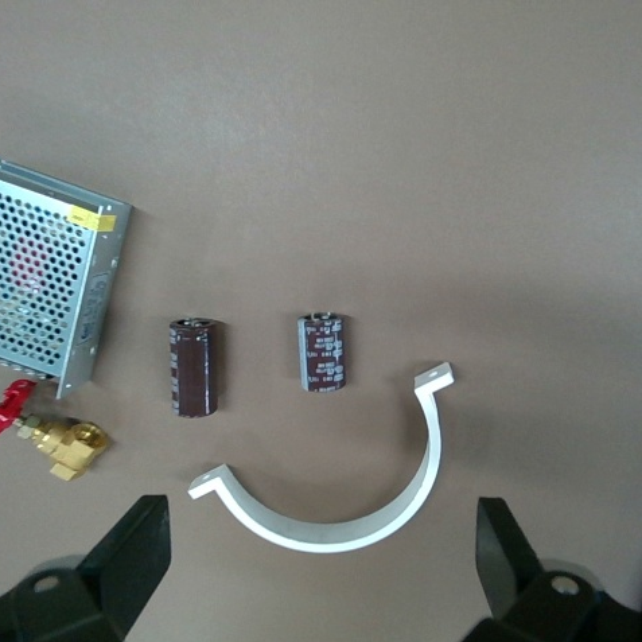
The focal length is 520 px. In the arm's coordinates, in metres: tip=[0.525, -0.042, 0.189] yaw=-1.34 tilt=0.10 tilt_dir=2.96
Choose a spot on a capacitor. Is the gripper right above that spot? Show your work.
Capacitor: at (319, 333)
Where the gripper would land: (352, 366)
Offset right in the image ≈ -0.019 m
Offset up in the image ≈ 0.029 m
Image right, in the arm's axes = (cos(yaw), sin(yaw)) = (cos(-1.34), sin(-1.34)) = (0.229, -0.973)
Image up, in the arm's axes = (-sin(yaw), cos(yaw)) = (0.973, 0.229)
Move = offset right × image right + offset up × image up = -0.019 × (0.229, -0.973) + 0.029 × (0.973, 0.229) = (0.024, 0.025) m
New position = tip + move = (0.525, -0.042) + (0.024, 0.025) = (0.549, -0.017) m
Length of the move = √(0.024² + 0.025²) = 0.035 m
Lined up (within 0.02 m)? 0.035 ≥ 0.02, so no
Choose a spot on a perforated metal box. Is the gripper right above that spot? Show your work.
Perforated metal box: at (23, 245)
Where the gripper would land: (352, 366)
Offset right in the image ≈ -0.196 m
Offset up in the image ≈ 0.088 m
Image right, in the arm's axes = (cos(yaw), sin(yaw)) = (cos(-1.34), sin(-1.34)) = (0.229, -0.973)
Image up, in the arm's axes = (-sin(yaw), cos(yaw)) = (0.973, 0.229)
Move = offset right × image right + offset up × image up = -0.196 × (0.229, -0.973) + 0.088 × (0.973, 0.229) = (0.041, 0.211) m
New position = tip + move = (0.525, -0.042) + (0.041, 0.211) = (0.566, 0.169) m
Length of the move = √(0.041² + 0.211²) = 0.215 m
Lined up (within 0.02 m)? 0.215 ≥ 0.02, so no
